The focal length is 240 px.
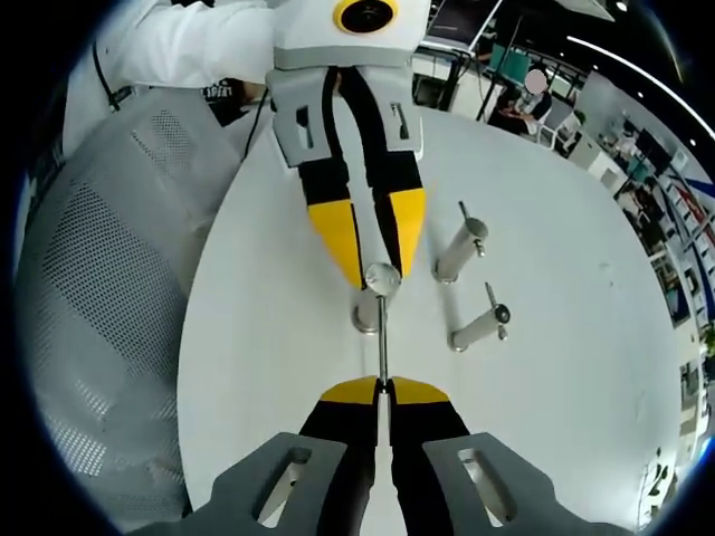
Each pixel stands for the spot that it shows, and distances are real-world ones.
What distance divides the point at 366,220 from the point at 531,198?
29.4 centimetres

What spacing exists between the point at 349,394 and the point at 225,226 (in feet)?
0.68

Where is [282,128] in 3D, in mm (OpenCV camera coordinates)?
(-43, -70, 94)

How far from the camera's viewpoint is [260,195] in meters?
0.23

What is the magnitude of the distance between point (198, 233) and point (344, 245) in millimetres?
208

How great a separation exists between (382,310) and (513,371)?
5.65 inches

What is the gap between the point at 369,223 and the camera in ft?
0.75

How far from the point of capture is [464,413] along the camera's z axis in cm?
14.7

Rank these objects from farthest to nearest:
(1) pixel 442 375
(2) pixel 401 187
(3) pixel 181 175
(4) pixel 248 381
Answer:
(3) pixel 181 175 → (1) pixel 442 375 → (4) pixel 248 381 → (2) pixel 401 187

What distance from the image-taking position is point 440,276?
20.2cm

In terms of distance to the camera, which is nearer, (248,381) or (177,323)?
(248,381)

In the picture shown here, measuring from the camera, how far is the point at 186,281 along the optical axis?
191mm

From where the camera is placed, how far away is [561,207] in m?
0.33

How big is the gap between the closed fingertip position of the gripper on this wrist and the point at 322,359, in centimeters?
5.1

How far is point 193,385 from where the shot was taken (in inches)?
5.02

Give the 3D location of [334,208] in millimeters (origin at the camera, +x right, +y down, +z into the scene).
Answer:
(-17, -30, 107)

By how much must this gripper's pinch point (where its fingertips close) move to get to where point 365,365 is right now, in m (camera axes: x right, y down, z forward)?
(-0.008, 0.004, 0.035)

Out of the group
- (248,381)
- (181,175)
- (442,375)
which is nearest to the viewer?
(248,381)

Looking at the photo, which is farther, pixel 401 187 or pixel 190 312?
pixel 190 312

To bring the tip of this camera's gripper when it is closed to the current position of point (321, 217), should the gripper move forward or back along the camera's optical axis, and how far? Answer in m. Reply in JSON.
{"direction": "back", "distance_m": 0.018}

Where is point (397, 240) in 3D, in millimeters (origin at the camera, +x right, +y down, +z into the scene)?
(13, -17, 122)

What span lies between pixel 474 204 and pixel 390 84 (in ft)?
0.68

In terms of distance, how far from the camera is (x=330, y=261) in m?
0.20

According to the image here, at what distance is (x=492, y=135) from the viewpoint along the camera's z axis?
17.30 inches

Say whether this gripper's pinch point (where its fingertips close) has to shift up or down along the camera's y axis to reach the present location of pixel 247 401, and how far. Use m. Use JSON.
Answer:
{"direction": "down", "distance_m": 0.028}

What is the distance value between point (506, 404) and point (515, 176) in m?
0.37
